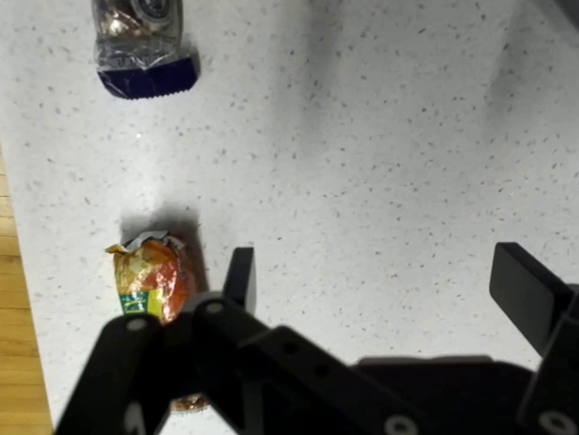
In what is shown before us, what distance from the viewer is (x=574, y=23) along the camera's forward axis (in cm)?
20.1

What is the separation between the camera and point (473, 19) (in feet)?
0.707

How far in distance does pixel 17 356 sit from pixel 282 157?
150.6 cm

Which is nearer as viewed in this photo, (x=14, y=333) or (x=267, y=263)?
(x=267, y=263)

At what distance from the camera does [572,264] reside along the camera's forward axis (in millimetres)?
281

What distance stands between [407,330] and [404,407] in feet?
0.772

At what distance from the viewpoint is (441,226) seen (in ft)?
0.864

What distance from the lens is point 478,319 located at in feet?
0.970

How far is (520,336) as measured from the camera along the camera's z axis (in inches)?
11.92

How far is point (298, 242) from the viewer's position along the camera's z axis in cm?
26.2

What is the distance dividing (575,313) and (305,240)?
0.553ft

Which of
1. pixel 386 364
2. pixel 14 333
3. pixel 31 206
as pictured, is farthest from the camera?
pixel 14 333

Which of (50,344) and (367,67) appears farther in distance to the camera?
(50,344)

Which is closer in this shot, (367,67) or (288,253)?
(367,67)

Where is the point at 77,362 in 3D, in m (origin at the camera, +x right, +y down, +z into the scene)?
(-0.138, 0.094, 0.289)

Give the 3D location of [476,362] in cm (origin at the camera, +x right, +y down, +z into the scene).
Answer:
(3.9, 3.1, 9.3)

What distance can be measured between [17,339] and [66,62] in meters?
1.432

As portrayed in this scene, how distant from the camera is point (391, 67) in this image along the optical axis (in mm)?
223

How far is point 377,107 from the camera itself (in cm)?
23.1

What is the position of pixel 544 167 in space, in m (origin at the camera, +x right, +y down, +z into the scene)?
(0.146, -0.029, 0.251)

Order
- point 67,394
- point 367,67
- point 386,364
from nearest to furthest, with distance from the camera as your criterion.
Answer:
point 386,364 → point 367,67 → point 67,394

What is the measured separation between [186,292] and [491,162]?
18.7 centimetres

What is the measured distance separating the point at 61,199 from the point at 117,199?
3.0 centimetres
